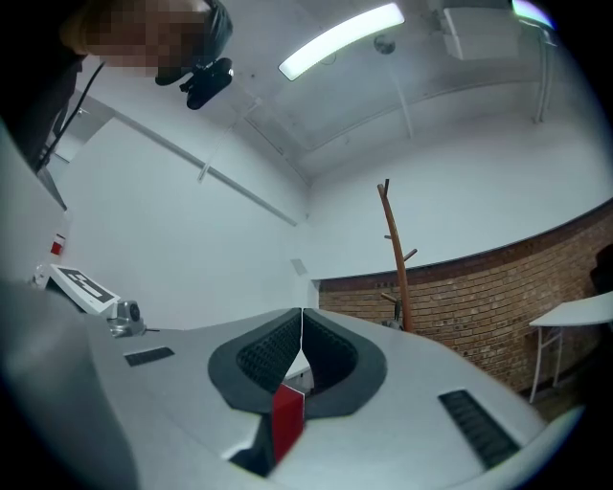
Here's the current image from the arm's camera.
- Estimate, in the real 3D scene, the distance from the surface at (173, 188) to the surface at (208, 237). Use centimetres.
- 49 cm.
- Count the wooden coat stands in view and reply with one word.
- One
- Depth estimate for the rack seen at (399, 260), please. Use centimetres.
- 52 cm.
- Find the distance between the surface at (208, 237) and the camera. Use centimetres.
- 104 cm.
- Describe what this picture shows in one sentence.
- A wide-angle view from a gripper with dark textured fingers shows a room with white upper walls, a brick lower wall, a wooden coat stand and a white table at the right.
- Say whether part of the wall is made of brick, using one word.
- Yes
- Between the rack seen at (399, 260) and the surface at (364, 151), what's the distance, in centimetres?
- 197 cm.
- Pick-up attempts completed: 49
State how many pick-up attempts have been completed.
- 49 attempts
